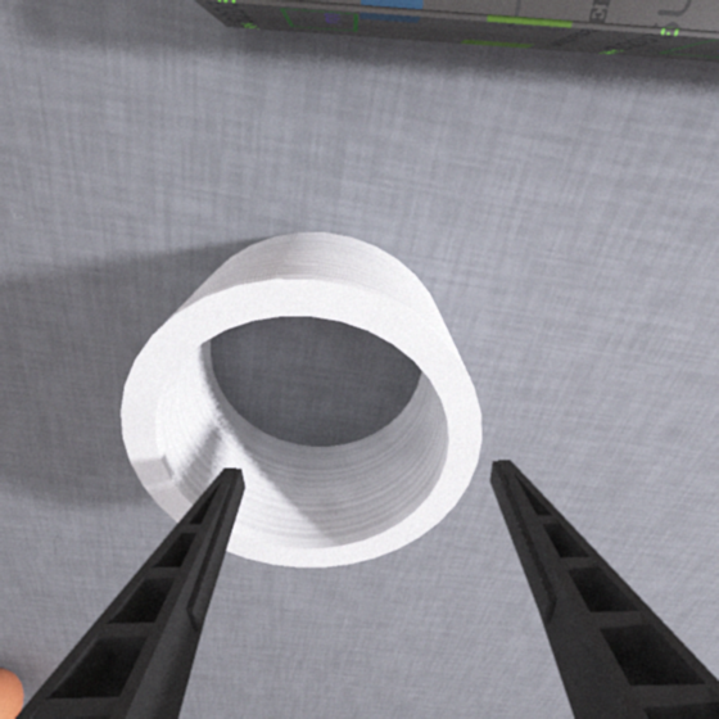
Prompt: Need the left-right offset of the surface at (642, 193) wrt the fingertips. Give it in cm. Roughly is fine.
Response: Right by 8 cm.

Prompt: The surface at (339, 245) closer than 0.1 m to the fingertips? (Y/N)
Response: Y.

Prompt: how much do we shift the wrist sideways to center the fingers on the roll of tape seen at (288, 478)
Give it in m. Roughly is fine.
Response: Left by 0.03 m.

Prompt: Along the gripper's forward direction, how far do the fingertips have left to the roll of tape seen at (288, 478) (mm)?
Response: Approximately 37 mm.

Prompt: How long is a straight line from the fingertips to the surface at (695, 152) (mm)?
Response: Approximately 131 mm.

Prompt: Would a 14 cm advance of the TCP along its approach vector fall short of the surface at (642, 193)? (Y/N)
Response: N.

